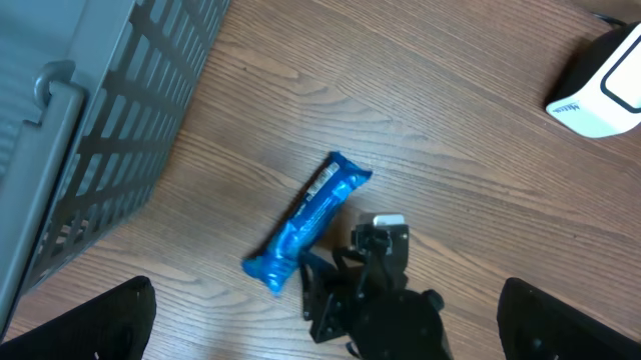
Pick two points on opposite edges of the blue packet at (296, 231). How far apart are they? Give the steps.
Real size ≈ 17.9 cm
Endpoints: (259, 278), (351, 162)
Apparent size = √((351 − 259)² + (278 − 162)²) = 148 px
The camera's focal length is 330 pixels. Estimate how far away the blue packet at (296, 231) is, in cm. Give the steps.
Depth = focal length × real size ÷ apparent size = 330 × 17.9 ÷ 148 = 39.9 cm
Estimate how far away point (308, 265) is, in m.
0.342
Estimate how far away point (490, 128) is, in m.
0.440
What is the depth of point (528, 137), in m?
0.448
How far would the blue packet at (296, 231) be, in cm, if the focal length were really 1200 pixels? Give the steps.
Depth = focal length × real size ÷ apparent size = 1200 × 17.9 ÷ 148 = 145.1 cm
